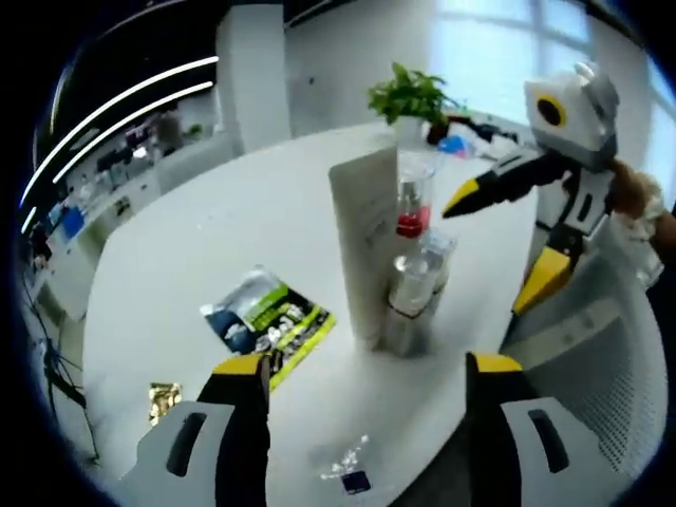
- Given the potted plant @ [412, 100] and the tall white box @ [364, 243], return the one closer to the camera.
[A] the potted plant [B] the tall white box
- [B]
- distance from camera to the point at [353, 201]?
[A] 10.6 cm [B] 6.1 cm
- [A]
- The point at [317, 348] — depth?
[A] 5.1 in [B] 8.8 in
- [B]
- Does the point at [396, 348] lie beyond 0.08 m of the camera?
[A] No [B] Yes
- [B]
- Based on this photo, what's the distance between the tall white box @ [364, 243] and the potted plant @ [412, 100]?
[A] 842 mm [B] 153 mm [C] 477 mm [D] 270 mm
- [A]
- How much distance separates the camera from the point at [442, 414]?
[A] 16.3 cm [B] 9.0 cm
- [A]
